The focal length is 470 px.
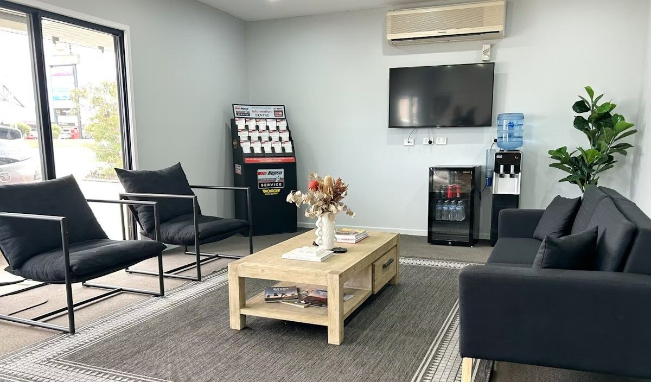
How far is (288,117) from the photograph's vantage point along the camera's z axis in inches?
248

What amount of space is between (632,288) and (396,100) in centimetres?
404

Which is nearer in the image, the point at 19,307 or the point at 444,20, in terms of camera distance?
the point at 19,307

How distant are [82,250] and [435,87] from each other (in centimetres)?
400

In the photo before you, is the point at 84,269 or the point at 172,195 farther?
the point at 172,195

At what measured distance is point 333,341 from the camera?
267cm

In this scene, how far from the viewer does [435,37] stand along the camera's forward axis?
5289mm

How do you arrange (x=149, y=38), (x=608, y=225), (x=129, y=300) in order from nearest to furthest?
(x=608, y=225), (x=129, y=300), (x=149, y=38)

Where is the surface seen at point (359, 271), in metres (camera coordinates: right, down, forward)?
(0.23, 0.53, 3.14)

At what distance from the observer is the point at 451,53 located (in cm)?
542

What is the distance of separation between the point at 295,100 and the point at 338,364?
4.34 meters

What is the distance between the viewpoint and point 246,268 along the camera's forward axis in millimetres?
2828

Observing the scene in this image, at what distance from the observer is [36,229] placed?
3055mm

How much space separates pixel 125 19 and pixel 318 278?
3279mm

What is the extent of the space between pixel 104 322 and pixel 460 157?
4047 millimetres

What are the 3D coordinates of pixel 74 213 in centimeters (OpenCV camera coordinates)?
(-178, 16, 336)

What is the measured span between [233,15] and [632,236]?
5.29 meters

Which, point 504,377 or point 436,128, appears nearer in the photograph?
point 504,377

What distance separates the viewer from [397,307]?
3.27 metres

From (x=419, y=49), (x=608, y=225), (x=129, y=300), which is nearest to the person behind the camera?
(x=608, y=225)

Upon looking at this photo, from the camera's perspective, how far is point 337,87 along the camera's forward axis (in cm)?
597

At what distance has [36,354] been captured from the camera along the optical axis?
2590mm

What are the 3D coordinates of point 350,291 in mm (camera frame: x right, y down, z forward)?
(173, 688, 3256)
